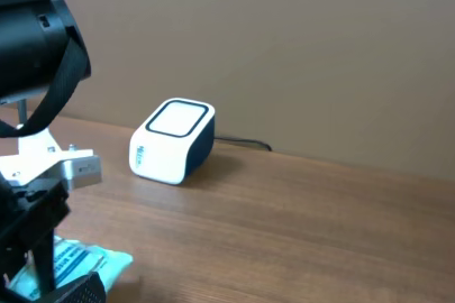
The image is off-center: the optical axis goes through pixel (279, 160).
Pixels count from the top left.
> With x right, y down, z forward as the camera axes, give the position of the white barcode scanner relative to the gripper's fingertips in centimeters.
[-14.5, -6.1, 39.9]
> from the fingertips to the teal wipes pack, what's the x, y, z offset in centimeters? axes are x right, y down, z forward.
[-16.4, 4.7, 20.6]
